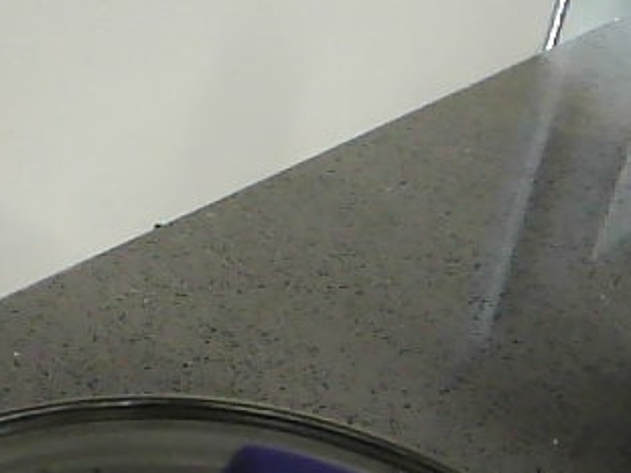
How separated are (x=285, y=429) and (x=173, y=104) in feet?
0.979

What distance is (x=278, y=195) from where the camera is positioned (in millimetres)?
532

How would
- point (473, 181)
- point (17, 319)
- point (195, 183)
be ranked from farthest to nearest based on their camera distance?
point (473, 181)
point (195, 183)
point (17, 319)

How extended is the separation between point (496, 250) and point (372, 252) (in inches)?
2.56

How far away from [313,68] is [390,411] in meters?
0.201

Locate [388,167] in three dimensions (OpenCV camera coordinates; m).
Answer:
(0.041, -0.039, 0.571)

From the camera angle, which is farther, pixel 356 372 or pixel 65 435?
pixel 356 372

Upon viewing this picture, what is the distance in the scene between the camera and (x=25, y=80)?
1.267 ft

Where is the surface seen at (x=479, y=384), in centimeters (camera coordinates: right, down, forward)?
(7.0, 6.3, 43.3)

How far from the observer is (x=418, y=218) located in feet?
1.747

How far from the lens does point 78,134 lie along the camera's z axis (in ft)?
1.383

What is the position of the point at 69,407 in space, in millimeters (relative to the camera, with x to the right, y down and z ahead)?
(-44, 30, 174)

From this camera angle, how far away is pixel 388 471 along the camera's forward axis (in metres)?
0.177

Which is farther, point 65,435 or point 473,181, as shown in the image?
point 473,181

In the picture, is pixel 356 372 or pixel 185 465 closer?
pixel 185 465

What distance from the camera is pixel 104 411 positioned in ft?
0.580

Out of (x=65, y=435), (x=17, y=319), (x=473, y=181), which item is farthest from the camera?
(x=473, y=181)

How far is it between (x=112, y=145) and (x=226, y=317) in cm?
9.2

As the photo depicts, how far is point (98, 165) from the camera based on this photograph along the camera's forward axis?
1.445 feet

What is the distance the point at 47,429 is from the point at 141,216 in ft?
1.020

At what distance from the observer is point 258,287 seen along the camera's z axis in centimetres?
46.6

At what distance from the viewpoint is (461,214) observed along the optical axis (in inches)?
21.34

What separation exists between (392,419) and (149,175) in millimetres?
163
